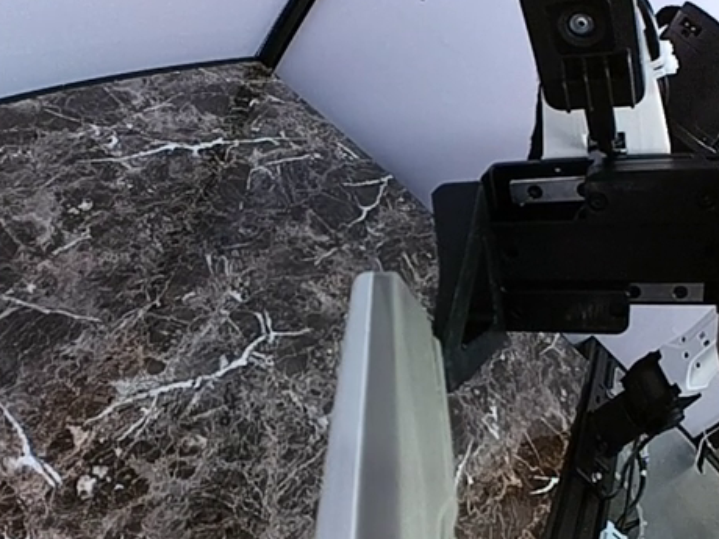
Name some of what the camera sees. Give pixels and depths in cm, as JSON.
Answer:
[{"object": "remote", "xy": [386, 486], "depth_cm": 7.5}]

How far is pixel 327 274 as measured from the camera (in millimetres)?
566

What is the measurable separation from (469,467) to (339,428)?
44.1 cm

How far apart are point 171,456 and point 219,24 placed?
2.089 ft

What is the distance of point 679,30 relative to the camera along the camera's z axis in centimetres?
20.7

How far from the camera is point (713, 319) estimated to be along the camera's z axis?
506mm

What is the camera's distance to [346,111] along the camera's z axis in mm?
886

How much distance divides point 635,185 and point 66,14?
1.919ft

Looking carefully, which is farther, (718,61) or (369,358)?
(718,61)

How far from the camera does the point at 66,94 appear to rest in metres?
0.527

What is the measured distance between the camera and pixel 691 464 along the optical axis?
2.354ft

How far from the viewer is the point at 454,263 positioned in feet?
0.550

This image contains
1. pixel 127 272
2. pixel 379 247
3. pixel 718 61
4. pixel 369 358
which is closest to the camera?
pixel 369 358

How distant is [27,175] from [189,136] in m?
0.212

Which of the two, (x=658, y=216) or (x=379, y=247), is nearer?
(x=658, y=216)

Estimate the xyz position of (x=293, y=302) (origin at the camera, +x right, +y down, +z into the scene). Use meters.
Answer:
(-0.064, 0.031, 0.512)

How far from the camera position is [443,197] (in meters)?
0.194

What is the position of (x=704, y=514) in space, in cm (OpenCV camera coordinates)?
(52.4, 37.5, 64.0)
